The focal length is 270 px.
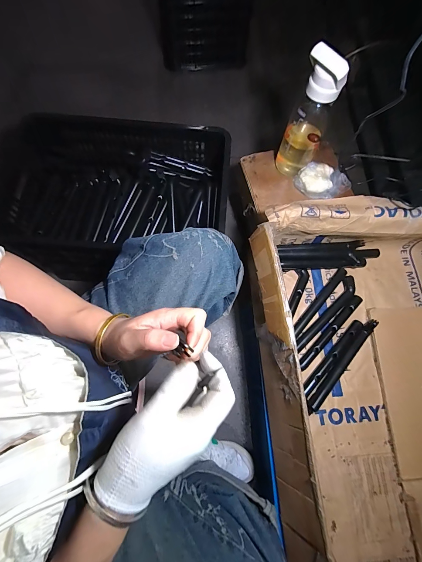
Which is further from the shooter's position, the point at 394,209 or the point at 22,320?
the point at 394,209

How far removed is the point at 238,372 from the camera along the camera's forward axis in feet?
2.68

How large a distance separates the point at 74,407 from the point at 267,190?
0.64 meters

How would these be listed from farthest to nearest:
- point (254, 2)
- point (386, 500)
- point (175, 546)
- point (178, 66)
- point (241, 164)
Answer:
1. point (178, 66)
2. point (254, 2)
3. point (241, 164)
4. point (386, 500)
5. point (175, 546)

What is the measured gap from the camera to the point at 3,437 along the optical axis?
0.19 meters

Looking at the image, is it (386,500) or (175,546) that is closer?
(175,546)

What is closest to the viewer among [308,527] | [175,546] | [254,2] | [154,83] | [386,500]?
[175,546]

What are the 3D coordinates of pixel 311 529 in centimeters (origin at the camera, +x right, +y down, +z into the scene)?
(16.8, 41.7, 44.9)

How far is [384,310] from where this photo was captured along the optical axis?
63.2 cm

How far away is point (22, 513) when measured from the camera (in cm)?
18.3

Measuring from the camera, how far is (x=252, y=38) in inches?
39.68

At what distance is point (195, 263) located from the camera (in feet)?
1.42

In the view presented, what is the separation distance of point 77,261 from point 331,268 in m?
0.66

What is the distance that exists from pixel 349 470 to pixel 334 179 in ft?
2.17

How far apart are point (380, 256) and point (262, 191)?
0.34 metres

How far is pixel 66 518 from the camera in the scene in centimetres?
21.3

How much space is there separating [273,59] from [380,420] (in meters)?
1.30

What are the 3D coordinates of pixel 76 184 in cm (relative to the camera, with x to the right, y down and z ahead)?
(-37.3, -26.7, 74.0)

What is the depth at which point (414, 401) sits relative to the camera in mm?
579

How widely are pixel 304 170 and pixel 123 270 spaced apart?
1.701 ft

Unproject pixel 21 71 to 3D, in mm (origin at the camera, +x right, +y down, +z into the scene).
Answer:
(-870, -960, 1228)

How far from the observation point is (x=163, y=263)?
0.44 m

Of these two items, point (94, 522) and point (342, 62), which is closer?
point (94, 522)
